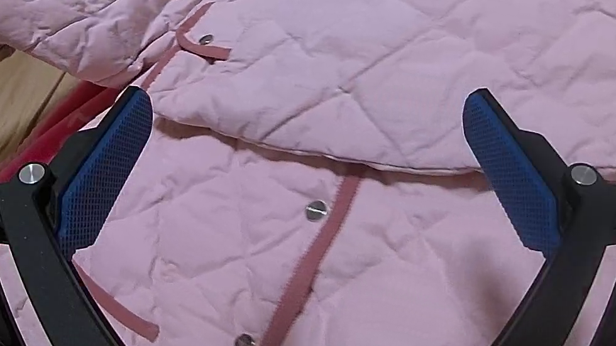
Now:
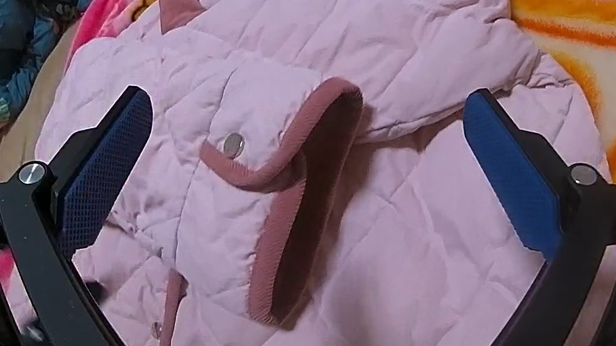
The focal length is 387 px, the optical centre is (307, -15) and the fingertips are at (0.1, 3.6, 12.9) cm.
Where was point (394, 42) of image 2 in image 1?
out of view
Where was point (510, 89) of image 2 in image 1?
out of view
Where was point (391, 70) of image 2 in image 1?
out of view
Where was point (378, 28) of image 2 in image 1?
out of view
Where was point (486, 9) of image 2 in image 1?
out of view
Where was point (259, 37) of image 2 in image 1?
[474, 26]
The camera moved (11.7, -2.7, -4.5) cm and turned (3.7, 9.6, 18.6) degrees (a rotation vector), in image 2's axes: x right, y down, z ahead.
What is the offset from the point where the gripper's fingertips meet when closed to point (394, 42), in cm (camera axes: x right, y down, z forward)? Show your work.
In image 1: out of view, so can't triangulate
Depth by eye ≈ 22.8 cm
Right of the camera = (x − centre x) × depth ÷ focal length = (394 − 307) × 22.8 ÷ 387 = 5.1 cm
Down from the camera = (y − centre y) × depth ÷ focal length = (42 − (-15)) × 22.8 ÷ 387 = 3.4 cm
Offset = (right, down, depth) − fingertips = (5.1, 3.4, 22.8) − (0.1, 3.6, 12.9) = (5.0, -0.2, 9.9) cm
Between the fingers? no
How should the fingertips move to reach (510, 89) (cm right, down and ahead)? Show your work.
In image 1: out of view, so can't triangulate
Depth by eye ≈ 18.4 cm
Right of the camera ≈ 11.0 cm
Down from the camera ≈ 5.7 cm
Offset = (right, down, depth) − fingertips = (11.0, 5.7, 18.4) − (0.1, 3.6, 12.9) = (10.9, 2.1, 5.5) cm
Between the fingers? no
